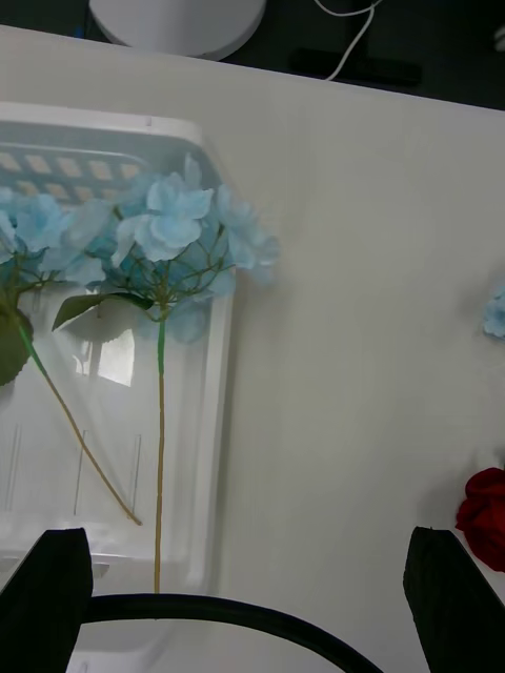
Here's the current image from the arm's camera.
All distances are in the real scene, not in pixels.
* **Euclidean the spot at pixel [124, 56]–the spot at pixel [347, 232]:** 29.2 cm.
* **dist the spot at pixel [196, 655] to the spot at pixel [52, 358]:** 29.4 cm.
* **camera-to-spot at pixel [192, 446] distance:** 37.2 cm.
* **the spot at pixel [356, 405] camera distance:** 39.1 cm.
